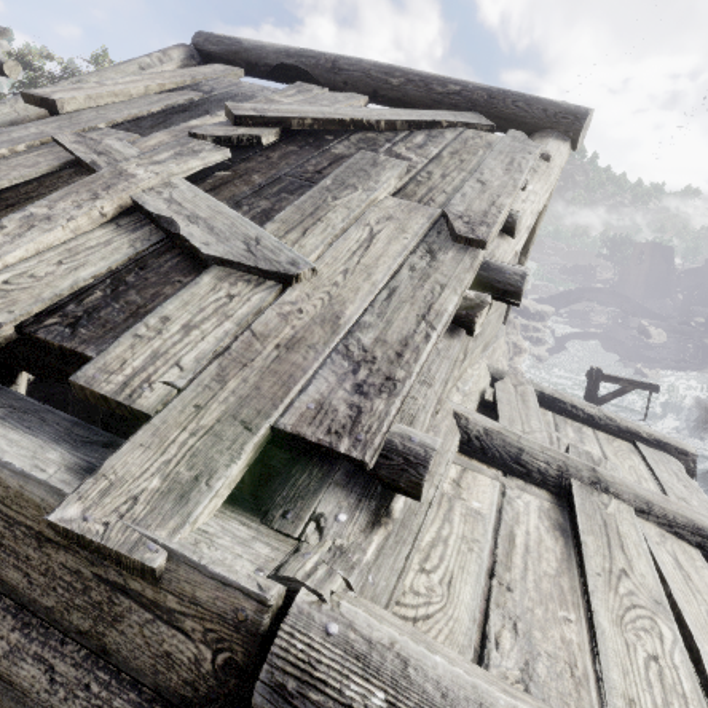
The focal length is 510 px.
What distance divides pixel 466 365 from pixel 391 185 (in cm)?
173

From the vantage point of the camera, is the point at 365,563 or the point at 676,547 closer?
the point at 365,563

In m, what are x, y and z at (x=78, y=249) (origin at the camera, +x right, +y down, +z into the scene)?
(-1.36, -0.53, 2.68)

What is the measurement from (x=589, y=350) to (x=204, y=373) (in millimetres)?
47603

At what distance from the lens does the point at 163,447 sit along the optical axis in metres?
1.79

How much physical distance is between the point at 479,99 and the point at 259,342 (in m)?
4.36

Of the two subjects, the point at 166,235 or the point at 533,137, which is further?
the point at 533,137

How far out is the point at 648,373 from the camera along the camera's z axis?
39.3 metres

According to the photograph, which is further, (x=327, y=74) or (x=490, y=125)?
(x=327, y=74)

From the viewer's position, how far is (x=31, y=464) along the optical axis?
1767 millimetres

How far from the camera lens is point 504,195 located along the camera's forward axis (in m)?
3.43

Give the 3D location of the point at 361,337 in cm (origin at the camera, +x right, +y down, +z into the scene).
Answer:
(4, -8, 226)

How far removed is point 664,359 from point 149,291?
52.2 metres

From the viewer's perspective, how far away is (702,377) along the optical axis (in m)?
38.4

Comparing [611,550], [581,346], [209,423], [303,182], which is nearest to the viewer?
[209,423]

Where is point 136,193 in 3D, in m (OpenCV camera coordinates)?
(-1.25, -0.94, 3.06)

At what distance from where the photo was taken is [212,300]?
2.37m

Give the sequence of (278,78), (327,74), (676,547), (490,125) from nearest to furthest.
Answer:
1. (676,547)
2. (490,125)
3. (327,74)
4. (278,78)

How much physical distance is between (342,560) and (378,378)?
718mm

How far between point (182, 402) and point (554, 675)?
159 centimetres

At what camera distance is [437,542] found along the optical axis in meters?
2.18

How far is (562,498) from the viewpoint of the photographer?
10.2 ft

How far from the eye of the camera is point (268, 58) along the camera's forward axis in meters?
6.18
